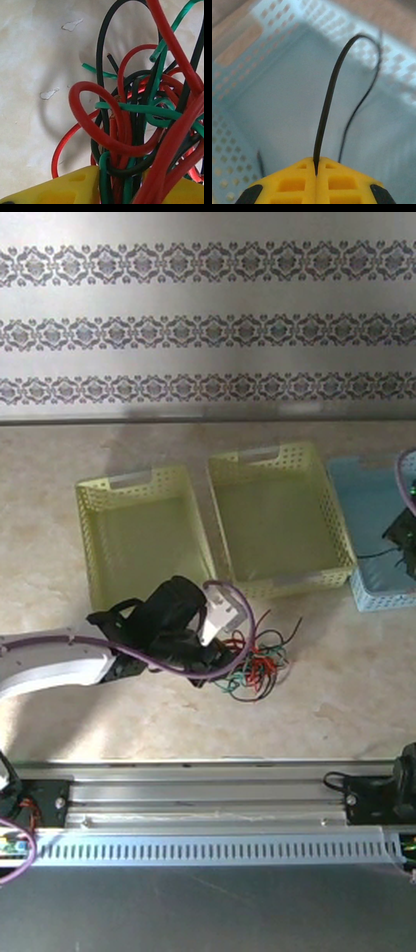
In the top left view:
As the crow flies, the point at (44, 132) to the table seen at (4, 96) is 0.033 m.
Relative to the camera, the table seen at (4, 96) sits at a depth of 0.147 m.
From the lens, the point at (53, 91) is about 0.155 m away.
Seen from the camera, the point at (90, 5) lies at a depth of 0.173 m.
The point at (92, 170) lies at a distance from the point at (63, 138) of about 0.062 m.
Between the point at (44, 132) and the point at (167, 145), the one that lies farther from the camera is the point at (44, 132).
